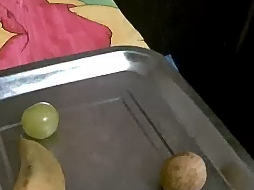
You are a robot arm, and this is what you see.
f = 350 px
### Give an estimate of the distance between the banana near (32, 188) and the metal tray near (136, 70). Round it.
0.16 m

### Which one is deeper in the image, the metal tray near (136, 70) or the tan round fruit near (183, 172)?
the metal tray

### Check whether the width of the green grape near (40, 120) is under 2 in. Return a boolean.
true

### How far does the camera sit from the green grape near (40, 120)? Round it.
0.24 m

